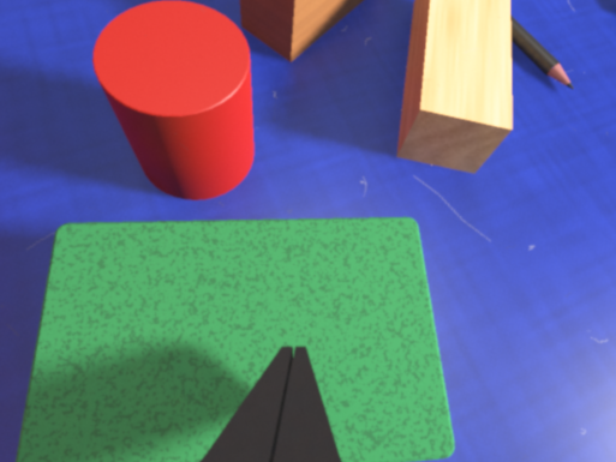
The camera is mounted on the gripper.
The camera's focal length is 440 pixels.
<question>Of the two, the block @ (459, 61) and the pen @ (537, 53), which is closest to the camera? Reply in plain English.</question>
<answer>Pretty sure it's the block.</answer>
<question>At what distance from the camera does the cylinder @ (180, 95) appear, in inches? Reply in plain English.</question>
<answer>About 5 in from the camera.</answer>
<question>How far does the camera sit from point (495, 191), in inches? Reply in plain English.</question>
<answer>Looks like 7 in.</answer>
<question>Camera distance of point (161, 361), in inches? Reply in plain English.</question>
<answer>It's 5 in away.</answer>
<question>What depth would a depth sensor at the camera report for point (375, 255), in inches? Reply in plain English.</question>
<answer>Point (375, 255) sits about 5 in away.</answer>
<question>What's the depth to point (324, 82), in inches? Reply in plain English.</question>
<answer>Approximately 8 in.</answer>
<question>Please report the distance between the lens and point (322, 240). Give it in inches. Reply in plain English.</question>
<answer>That's 5 in.</answer>
<question>If you stretched a string from the cylinder @ (180, 95) straight to the block @ (459, 61), how long would it be, in inches? Reply in plain English.</question>
<answer>Somewhere around 4 in.</answer>
